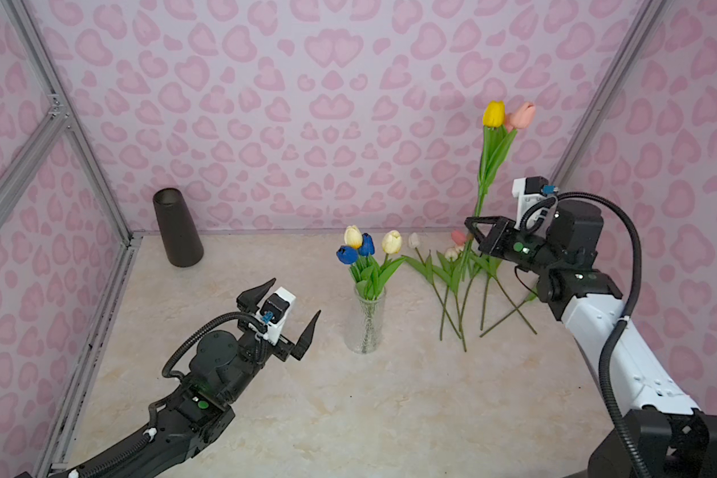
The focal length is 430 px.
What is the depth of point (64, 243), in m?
0.98
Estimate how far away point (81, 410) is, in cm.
91.7
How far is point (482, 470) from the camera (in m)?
0.83
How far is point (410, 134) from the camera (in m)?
1.04
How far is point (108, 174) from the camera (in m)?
1.10
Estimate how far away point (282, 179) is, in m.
1.12
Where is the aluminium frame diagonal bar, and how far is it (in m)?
(55, 125), 0.886 m
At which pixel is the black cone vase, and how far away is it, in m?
(185, 248), 1.119 m
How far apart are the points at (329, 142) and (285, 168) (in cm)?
13.5
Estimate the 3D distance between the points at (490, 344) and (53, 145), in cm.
105.5
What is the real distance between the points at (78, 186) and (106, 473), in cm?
78.2
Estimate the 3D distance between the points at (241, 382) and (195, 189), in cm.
66.1
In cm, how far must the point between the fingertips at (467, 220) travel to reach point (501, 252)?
10.5
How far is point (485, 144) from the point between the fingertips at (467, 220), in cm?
14.0
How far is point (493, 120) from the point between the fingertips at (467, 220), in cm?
18.0
